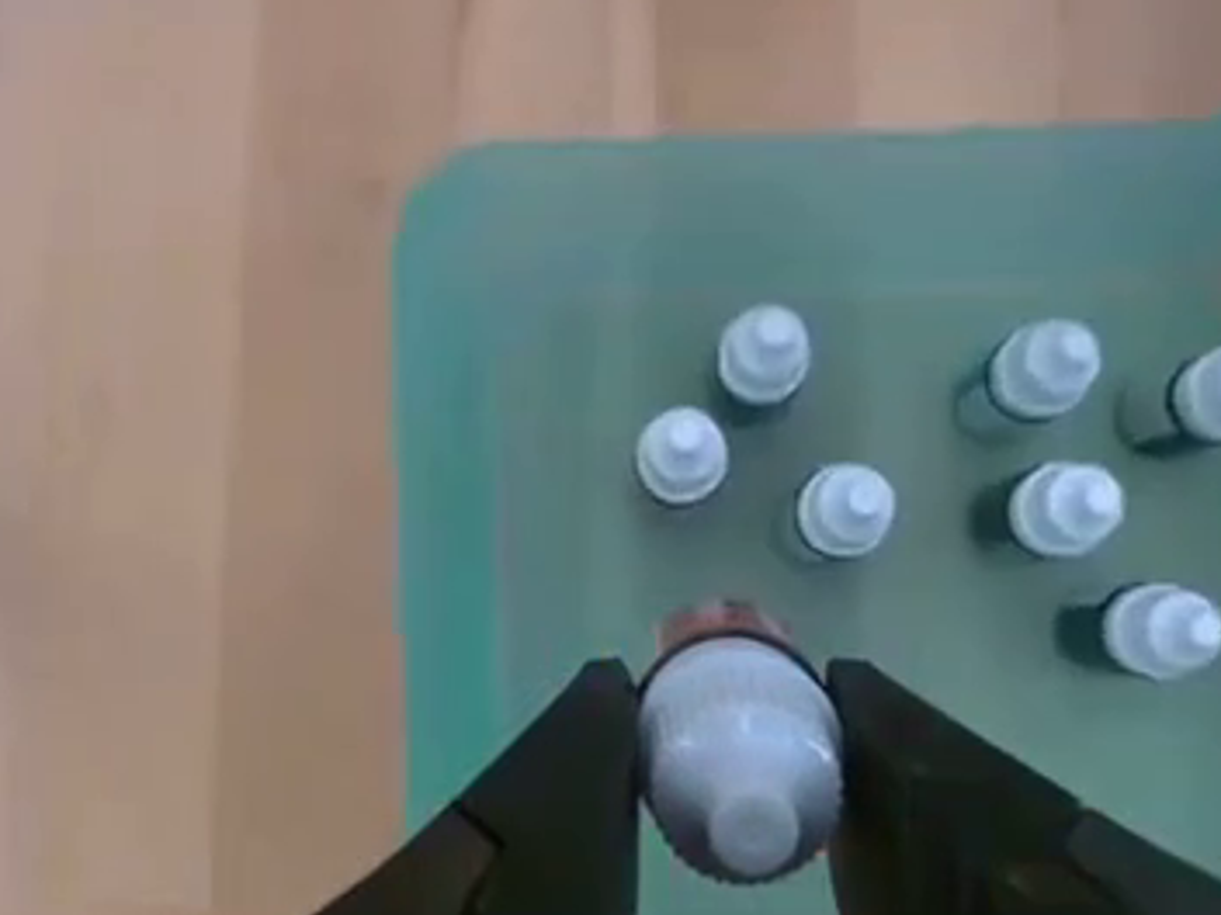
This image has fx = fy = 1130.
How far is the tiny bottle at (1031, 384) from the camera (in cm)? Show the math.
Real span ≈ 1.7 cm
Opposite edges: (998, 351), (1062, 415)
Apparent span = √((1062 - 998)² + (415 - 351)²) = 91 px
Distance = focal length · real span / apparent span = 1130 · 1.7 / 91 = 21.1 cm
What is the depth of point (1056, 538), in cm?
21.1
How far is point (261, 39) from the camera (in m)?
0.26
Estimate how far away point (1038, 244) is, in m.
0.25
